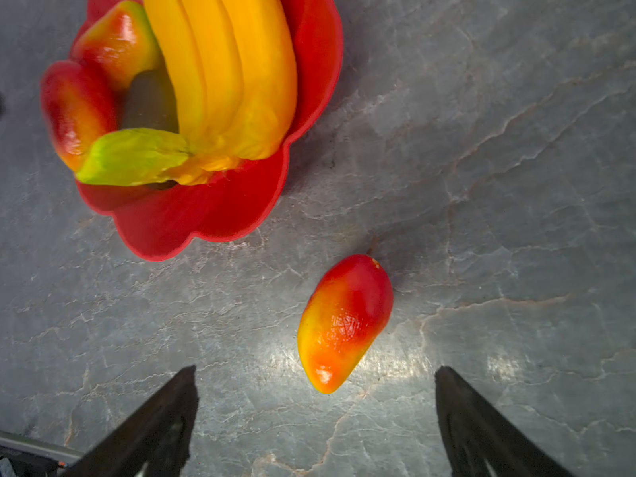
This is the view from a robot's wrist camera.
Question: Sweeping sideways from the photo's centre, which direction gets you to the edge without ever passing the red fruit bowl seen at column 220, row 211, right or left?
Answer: right

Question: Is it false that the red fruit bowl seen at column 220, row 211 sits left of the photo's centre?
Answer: no

